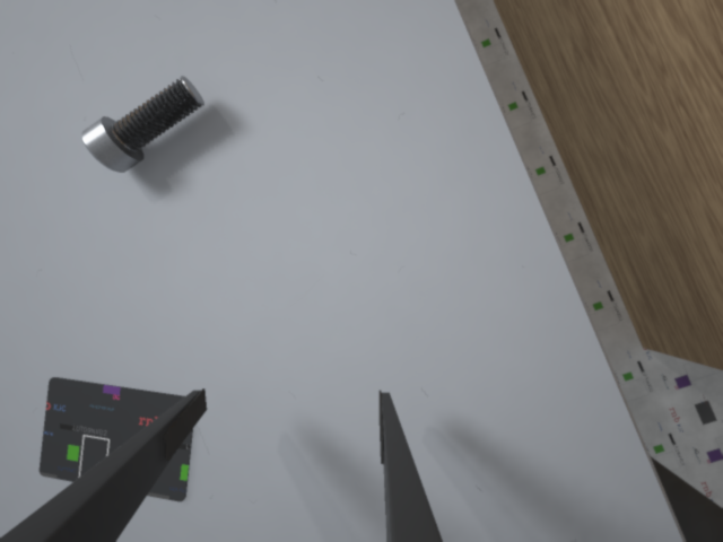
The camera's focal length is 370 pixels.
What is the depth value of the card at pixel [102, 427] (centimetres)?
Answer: 19.7
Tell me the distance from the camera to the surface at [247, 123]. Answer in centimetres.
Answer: 19.3
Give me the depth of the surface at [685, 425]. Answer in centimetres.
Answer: 78.2
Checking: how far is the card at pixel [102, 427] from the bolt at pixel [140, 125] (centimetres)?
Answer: 15.8
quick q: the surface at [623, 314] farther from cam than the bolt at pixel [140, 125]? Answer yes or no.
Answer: Yes.
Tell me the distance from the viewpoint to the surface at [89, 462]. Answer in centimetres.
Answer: 19.8
